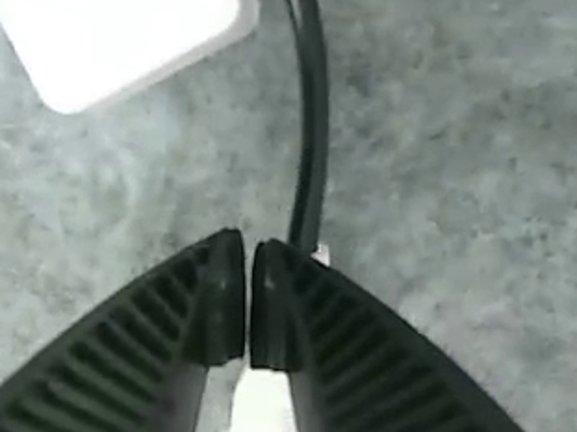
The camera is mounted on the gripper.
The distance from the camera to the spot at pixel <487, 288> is 14 cm.
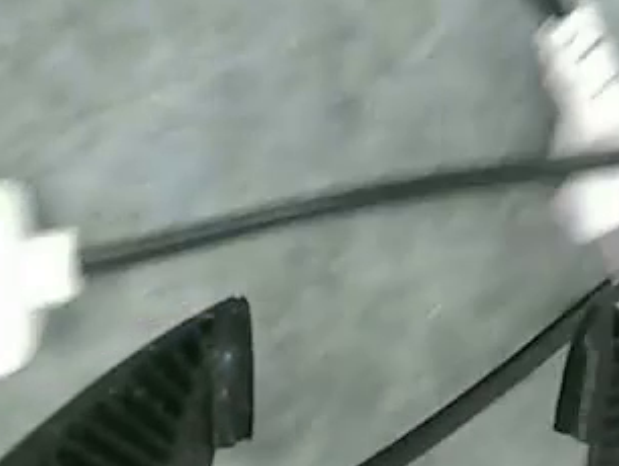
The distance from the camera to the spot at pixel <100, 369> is 18 cm.
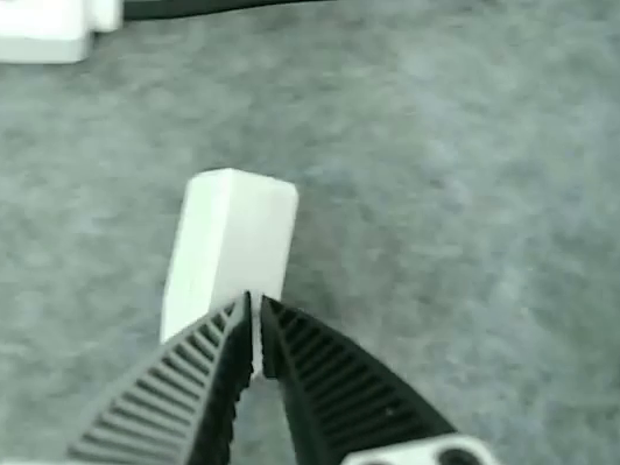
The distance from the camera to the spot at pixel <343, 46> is 17 cm.
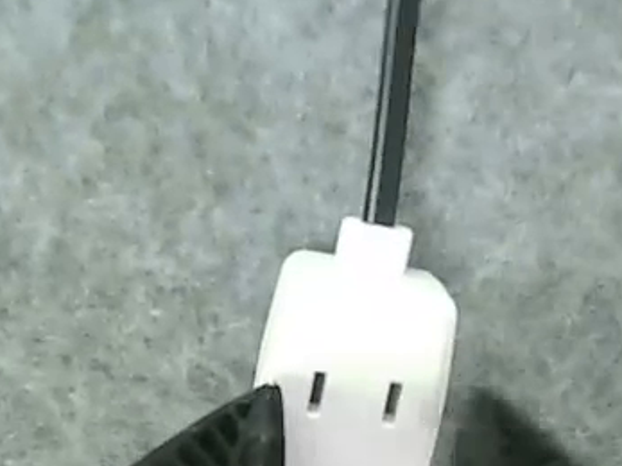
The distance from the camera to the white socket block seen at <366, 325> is 13 cm.
